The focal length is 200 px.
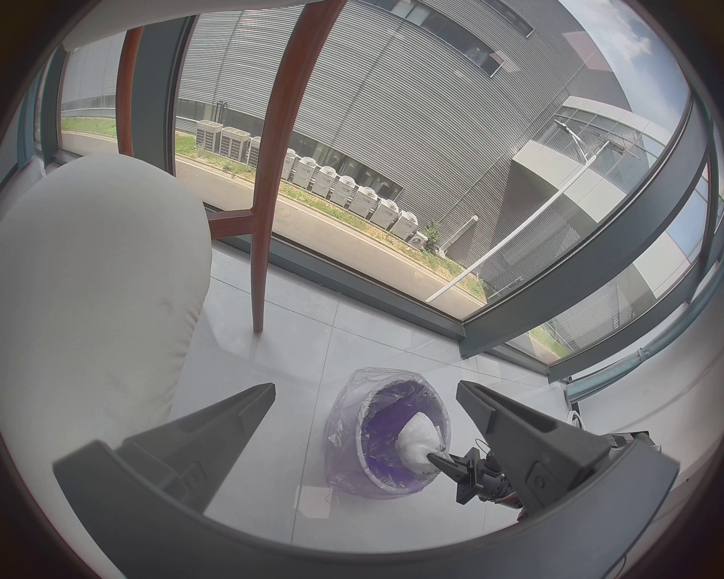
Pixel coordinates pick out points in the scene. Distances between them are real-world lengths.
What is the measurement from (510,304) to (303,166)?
0.916m

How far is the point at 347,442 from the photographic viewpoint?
0.264 m

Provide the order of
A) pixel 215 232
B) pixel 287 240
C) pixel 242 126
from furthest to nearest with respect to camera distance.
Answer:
1. pixel 287 240
2. pixel 242 126
3. pixel 215 232

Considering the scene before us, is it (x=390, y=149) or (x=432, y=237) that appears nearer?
(x=390, y=149)

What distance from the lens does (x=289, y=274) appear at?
649 mm

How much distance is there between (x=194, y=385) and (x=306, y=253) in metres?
0.518

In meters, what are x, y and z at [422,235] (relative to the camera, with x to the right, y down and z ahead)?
(0.189, -0.171, 0.584)

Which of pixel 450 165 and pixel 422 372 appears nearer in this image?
pixel 450 165

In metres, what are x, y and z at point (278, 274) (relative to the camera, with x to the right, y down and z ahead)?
(-0.276, -0.052, 0.627)

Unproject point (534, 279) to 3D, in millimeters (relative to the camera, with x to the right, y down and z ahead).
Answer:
(698, -45, 635)

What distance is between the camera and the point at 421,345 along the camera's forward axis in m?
0.769

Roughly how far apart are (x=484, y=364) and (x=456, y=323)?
32.1 cm

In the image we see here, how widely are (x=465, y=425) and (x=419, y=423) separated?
0.605 meters

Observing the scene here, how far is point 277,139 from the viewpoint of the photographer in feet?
0.476

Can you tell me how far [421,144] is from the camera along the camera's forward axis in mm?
387

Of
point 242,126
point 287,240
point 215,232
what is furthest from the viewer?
point 287,240

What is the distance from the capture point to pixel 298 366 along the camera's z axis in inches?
19.96

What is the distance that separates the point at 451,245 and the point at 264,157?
585mm

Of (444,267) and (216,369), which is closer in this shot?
(216,369)

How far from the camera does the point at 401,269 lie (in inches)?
27.83

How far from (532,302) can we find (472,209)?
47.0cm

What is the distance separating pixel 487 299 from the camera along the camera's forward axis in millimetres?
775

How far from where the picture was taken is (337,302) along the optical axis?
0.685m
